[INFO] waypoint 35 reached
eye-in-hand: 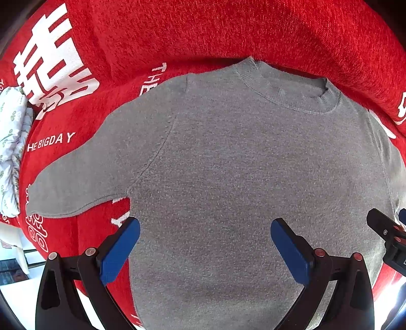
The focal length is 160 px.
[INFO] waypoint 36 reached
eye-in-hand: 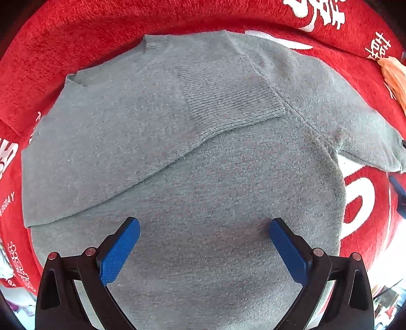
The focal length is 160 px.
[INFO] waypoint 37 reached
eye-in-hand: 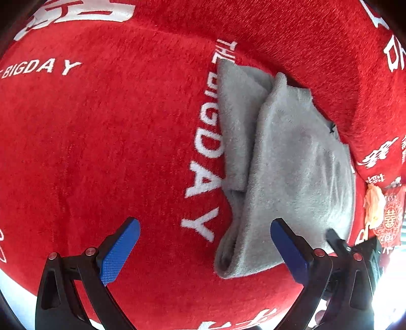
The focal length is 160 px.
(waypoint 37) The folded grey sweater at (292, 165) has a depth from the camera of 0.24 meters.
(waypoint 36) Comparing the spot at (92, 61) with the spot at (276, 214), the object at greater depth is the spot at (92, 61).
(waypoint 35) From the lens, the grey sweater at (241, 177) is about 0.17 meters away.
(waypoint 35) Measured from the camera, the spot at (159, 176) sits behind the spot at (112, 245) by 0.12 meters.
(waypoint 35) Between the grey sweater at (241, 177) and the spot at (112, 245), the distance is 0.14 meters.
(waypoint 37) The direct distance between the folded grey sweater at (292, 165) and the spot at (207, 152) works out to 0.15 meters.
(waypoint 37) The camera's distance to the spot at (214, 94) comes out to 0.22 meters.
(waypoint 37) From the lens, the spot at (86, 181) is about 0.14 meters away.
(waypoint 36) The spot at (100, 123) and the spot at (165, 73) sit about 0.08 meters from each other.
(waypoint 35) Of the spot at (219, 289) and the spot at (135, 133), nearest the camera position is the spot at (219, 289).
